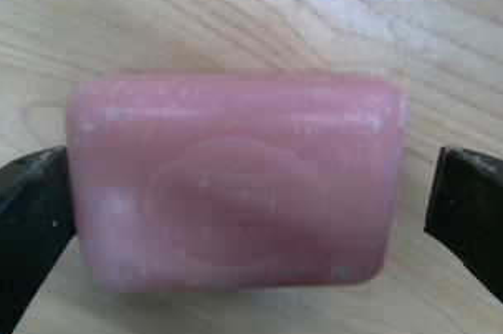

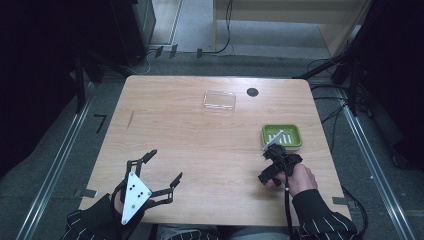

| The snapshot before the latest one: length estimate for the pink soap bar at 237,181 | 7 centimeters. |
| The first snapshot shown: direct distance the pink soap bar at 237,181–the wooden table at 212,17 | 5 centimeters. |
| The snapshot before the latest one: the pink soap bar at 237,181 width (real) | 5 centimeters. |
